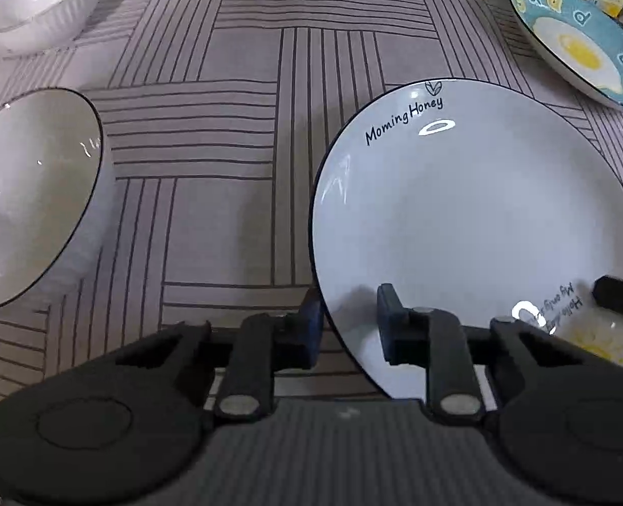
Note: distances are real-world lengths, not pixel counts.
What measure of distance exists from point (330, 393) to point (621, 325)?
0.505 feet

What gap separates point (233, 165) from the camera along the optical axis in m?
0.198

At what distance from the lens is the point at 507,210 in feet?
0.600

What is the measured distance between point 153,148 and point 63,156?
55 millimetres

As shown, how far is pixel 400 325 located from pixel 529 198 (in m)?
0.134

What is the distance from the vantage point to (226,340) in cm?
9.4

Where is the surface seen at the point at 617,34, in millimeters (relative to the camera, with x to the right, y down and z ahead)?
(345, -239, 264)

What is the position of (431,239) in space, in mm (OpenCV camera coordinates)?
(57, -6, 174)

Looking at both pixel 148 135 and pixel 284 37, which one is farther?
pixel 284 37

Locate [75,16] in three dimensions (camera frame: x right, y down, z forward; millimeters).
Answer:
(-193, -175, 208)

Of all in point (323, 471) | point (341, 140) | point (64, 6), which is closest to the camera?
point (323, 471)

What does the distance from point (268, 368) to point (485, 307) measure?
0.128m

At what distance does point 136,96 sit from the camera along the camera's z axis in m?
0.214

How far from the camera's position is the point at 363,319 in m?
0.148

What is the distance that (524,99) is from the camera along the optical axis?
0.607ft

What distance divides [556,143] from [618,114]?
0.154 meters

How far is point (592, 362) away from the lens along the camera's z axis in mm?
64

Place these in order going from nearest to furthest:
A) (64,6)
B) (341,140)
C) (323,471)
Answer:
1. (323,471)
2. (341,140)
3. (64,6)

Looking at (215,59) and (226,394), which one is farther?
(215,59)

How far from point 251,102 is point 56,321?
169 millimetres

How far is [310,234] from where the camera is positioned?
15.1 centimetres

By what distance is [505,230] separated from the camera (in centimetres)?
17.9

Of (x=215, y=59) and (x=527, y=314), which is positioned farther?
(x=215, y=59)
